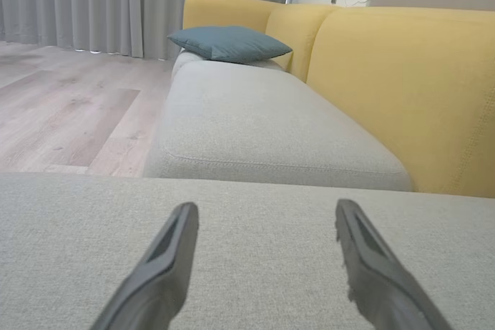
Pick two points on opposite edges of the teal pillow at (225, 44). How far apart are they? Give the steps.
Physical size ≈ 55.0 cm
Opposite edges: (177, 44), (285, 44)
Size in the image = 285 - 177 = 108 px
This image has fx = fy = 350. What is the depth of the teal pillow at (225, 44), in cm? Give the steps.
Distance = focal length * physical size / size in the image = 350 * 55.0 / 108 = 178.2 cm
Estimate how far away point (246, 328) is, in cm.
26.1
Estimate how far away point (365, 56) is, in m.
1.10
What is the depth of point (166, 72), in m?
2.97
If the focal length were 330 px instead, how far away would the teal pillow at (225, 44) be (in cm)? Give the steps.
Distance = focal length * physical size / size in the image = 330 * 55.0 / 108 = 168.1 cm
